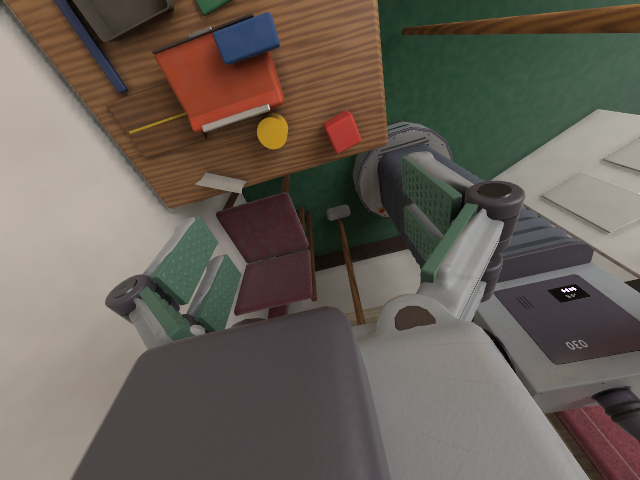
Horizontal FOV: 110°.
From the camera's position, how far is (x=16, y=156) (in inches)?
19.43

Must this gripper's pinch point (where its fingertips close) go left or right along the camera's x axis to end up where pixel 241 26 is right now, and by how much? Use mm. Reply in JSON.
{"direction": "left", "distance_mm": 156}

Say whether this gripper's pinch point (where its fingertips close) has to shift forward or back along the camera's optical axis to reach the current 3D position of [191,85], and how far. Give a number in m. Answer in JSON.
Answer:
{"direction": "forward", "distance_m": 0.428}

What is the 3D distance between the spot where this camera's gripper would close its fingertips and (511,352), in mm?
613

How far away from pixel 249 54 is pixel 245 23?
0.162 feet

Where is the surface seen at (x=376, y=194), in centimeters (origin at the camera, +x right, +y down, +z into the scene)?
(36.6, -29.5, 146.4)

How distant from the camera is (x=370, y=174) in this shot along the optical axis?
1378 millimetres

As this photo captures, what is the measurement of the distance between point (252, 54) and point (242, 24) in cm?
4.9

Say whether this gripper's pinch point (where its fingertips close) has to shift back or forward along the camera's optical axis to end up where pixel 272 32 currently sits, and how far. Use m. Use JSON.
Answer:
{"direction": "forward", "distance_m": 0.339}

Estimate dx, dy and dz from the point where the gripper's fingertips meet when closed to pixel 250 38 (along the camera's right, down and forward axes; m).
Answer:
(-0.141, -0.417, 0.342)

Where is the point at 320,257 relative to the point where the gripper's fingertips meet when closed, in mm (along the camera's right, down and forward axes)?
(11, 170, 1941)

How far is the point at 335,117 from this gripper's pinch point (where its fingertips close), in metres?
0.658

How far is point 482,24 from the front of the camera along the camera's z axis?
578 mm

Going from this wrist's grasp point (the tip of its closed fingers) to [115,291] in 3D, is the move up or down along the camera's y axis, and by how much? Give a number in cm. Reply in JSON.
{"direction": "down", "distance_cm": 2.9}

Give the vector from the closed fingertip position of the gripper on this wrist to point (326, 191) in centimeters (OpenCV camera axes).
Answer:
(5.6, -35.8, 157.2)

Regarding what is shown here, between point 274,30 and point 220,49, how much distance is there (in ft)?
0.403

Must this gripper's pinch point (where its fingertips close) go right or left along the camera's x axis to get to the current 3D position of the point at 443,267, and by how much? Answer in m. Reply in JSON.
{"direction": "right", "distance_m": 0.038}

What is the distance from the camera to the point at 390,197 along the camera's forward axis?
1228 millimetres

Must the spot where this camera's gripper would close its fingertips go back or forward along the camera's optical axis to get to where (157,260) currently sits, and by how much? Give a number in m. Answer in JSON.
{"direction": "back", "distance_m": 0.037}

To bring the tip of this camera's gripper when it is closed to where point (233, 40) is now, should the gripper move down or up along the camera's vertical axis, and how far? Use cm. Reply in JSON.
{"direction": "up", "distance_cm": 41.3}
